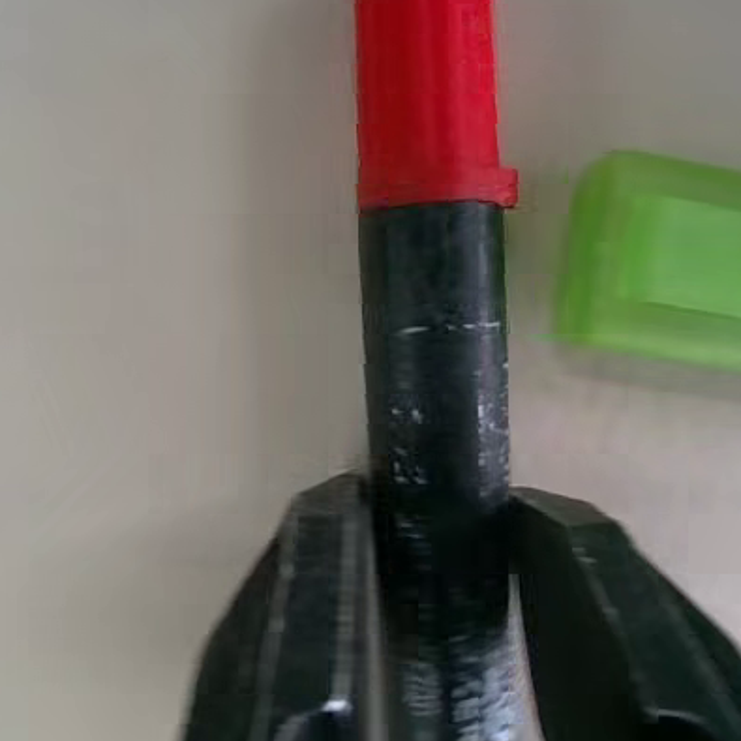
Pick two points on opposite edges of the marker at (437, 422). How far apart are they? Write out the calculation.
Actual span ~ 1.7 cm
Opposite edges: (370, 423), (507, 421)
Span in the image = sqrt((507 - 370)**2 + (423 - 421)**2) = 137 px
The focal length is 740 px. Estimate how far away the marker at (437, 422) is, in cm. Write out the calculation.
Depth = focal length * actual span / span in the image = 740 * 1.7 / 137 = 9.2 cm
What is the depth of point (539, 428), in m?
0.105
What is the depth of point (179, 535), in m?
0.104
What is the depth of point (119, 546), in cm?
10.4
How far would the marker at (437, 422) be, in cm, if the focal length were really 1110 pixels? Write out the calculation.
Depth = focal length * actual span / span in the image = 1110 * 1.7 / 137 = 13.8 cm
